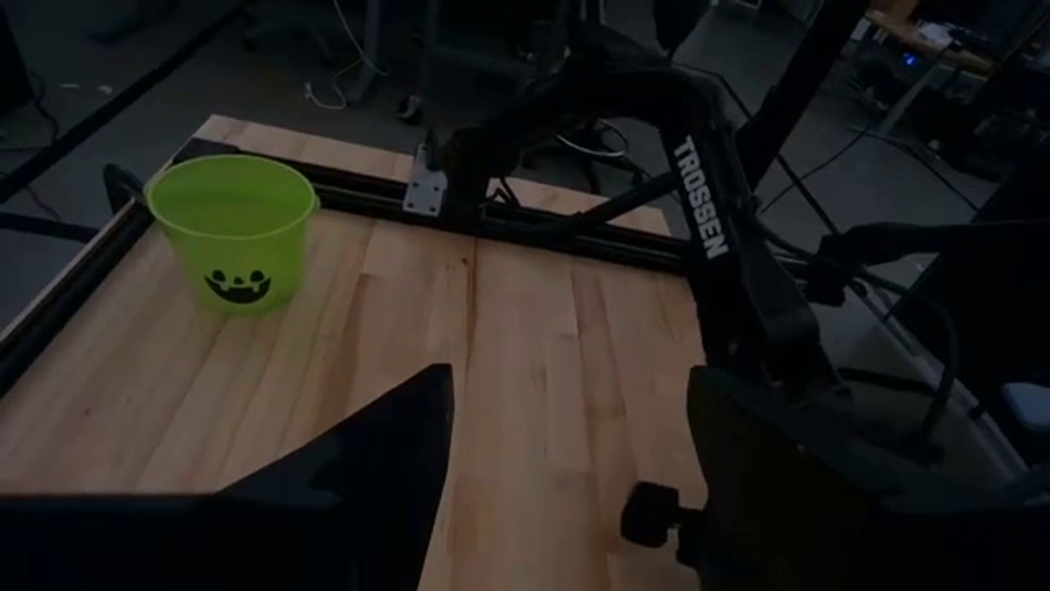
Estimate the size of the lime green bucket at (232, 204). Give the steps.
Physical span ~ 16.7 cm
Opposite edges: (208, 158), (286, 299)
Apparent span = sqrt((286 - 208)**2 + (299 - 158)**2) = 161 px
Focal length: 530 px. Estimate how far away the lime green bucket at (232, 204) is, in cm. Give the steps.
Depth = focal length * physical span / apparent span = 530 * 16.7 / 161 = 55.0 cm
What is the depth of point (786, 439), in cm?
7.3
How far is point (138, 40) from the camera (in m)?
2.688
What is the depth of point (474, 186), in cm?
72.9
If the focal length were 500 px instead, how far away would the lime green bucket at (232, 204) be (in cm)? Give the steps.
Depth = focal length * physical span / apparent span = 500 * 16.7 / 161 = 51.9 cm
